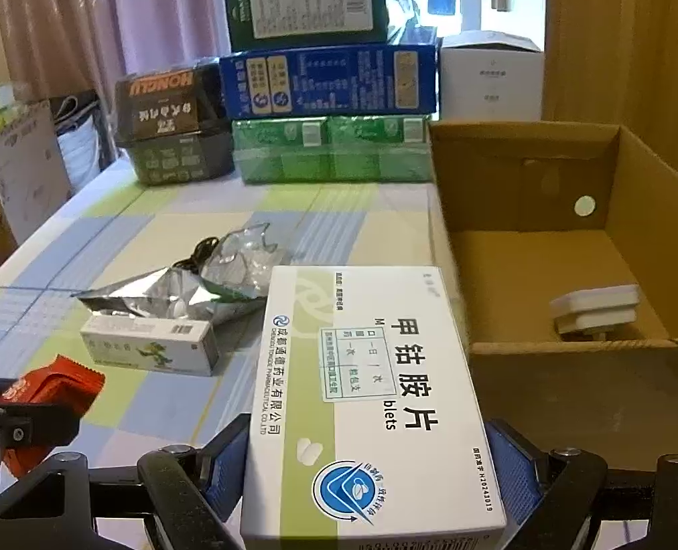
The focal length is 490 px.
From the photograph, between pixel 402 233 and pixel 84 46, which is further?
pixel 84 46

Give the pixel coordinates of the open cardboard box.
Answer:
(628, 273)

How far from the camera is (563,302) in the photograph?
1.185ft

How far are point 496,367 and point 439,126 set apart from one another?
0.325 m

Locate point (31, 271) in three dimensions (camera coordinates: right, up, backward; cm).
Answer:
(-40.5, 1.0, -57.3)

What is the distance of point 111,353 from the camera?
408 millimetres

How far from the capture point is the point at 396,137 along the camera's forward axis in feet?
2.029

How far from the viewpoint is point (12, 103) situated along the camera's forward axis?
129.2 cm

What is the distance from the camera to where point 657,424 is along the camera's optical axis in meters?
0.224

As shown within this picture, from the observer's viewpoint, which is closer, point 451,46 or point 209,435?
point 209,435

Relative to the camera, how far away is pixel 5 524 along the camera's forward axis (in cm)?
5.6

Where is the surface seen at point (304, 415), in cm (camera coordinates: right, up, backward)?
(-1.0, -3.8, -13.1)

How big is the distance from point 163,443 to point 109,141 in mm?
1671

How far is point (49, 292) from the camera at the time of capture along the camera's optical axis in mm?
531

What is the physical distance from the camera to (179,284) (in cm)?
44.6

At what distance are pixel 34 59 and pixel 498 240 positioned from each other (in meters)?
2.014

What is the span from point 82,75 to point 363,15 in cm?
156.8

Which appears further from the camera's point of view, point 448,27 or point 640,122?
point 448,27
